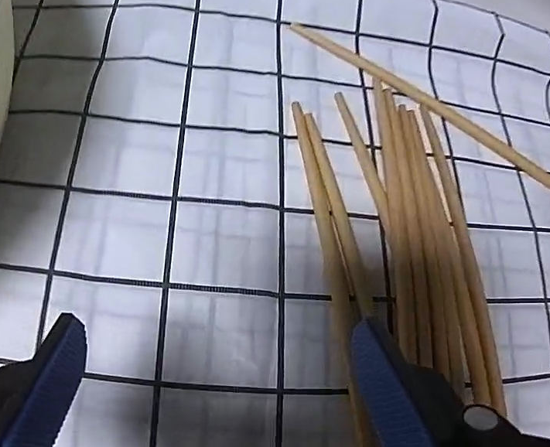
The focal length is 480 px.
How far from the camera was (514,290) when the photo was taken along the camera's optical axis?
0.218 metres

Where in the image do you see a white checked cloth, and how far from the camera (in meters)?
[144, 162], 0.207 meters

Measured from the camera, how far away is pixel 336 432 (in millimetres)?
174

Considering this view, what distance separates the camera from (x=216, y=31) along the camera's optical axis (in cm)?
24.7

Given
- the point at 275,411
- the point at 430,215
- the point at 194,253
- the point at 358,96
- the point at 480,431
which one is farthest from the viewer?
the point at 358,96

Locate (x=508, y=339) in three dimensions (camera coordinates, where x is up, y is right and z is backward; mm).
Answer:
(-56, 114, -206)

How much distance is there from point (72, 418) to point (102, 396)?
1.5cm

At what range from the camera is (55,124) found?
0.670 feet

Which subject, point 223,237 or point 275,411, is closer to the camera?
point 275,411

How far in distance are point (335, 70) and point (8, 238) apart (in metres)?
0.189

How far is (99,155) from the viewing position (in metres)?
0.203

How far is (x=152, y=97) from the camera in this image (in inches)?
8.76

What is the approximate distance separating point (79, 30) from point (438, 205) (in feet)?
0.697

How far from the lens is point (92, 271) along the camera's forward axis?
0.594 feet

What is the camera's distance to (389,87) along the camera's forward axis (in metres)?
0.256

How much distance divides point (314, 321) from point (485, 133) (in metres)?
0.151

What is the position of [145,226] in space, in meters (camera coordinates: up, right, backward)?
(-0.002, -0.054, -0.194)

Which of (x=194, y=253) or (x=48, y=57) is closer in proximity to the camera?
(x=194, y=253)
